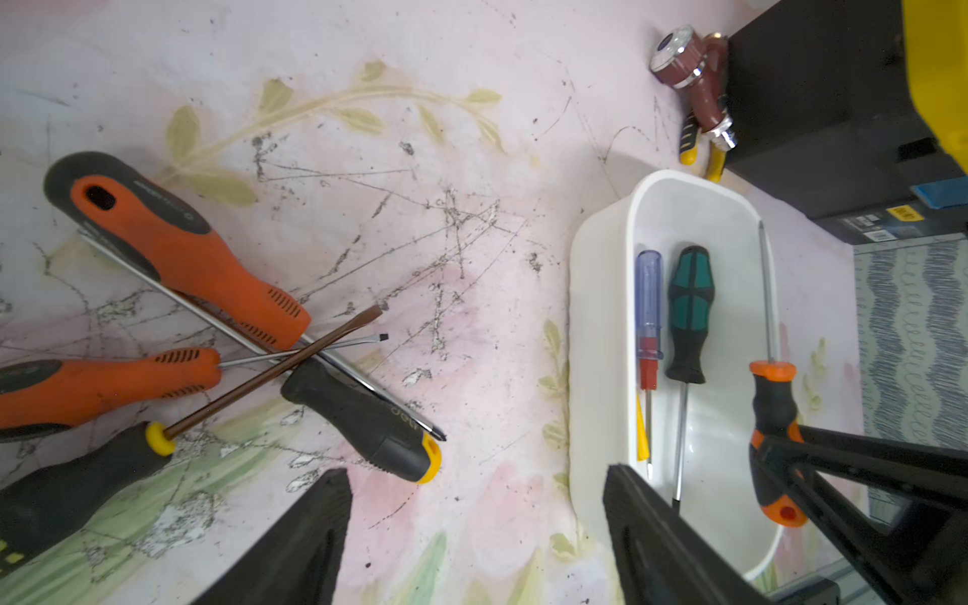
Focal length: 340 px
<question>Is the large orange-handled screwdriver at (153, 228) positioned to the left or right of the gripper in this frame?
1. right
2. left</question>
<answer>2</answer>
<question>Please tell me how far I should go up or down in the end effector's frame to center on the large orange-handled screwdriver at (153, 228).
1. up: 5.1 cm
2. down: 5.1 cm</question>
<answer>1</answer>
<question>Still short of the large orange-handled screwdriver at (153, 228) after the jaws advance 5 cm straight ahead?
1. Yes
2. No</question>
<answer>1</answer>
